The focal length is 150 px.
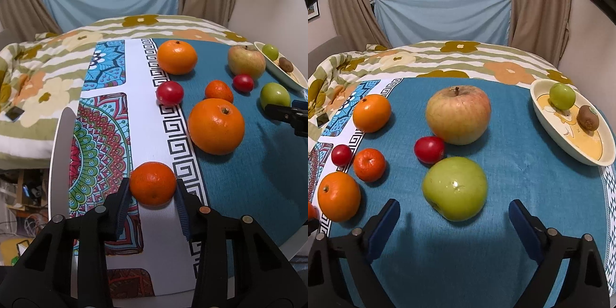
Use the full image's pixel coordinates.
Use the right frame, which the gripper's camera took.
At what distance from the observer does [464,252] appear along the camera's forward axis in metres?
0.114

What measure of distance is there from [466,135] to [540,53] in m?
1.525

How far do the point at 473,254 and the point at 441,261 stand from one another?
3.1cm

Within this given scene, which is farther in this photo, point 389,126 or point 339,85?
point 339,85

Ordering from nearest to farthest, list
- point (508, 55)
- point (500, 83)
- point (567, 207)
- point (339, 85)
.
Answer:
point (567, 207), point (500, 83), point (339, 85), point (508, 55)

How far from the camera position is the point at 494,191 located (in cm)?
14.9

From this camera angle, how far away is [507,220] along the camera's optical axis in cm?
13.2

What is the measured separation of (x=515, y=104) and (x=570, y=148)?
0.121 m

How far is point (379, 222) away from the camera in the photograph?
2.80 inches

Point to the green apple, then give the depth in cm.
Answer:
(455, 188), 10.1 cm

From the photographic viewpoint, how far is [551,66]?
84.1cm

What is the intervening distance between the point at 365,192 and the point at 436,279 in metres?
0.127

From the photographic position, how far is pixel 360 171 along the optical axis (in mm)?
127

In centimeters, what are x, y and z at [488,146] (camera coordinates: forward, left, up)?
(17.9, -3.3, 0.9)

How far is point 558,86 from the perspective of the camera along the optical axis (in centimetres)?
19.6

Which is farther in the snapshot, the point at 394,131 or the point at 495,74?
the point at 495,74

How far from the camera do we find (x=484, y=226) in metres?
0.129

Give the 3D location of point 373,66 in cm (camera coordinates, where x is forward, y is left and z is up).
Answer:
(71.8, 58.5, 61.2)
